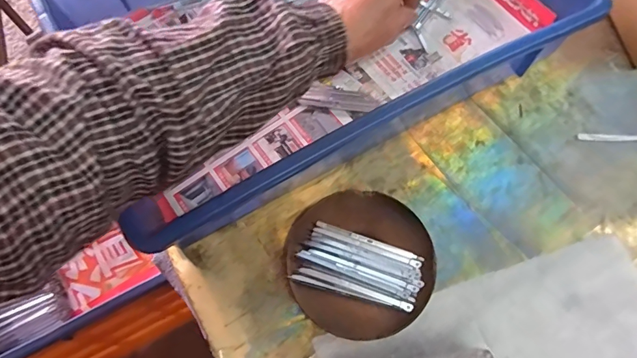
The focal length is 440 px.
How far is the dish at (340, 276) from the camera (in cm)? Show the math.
Edges: (283, 263), (436, 263)
True size ≈ 12.4 cm
Size in the image = 436 - 283 = 153 px
Distance from the camera = focal length · true size / size in the image = 440 · 12.4 / 153 = 35.7 cm
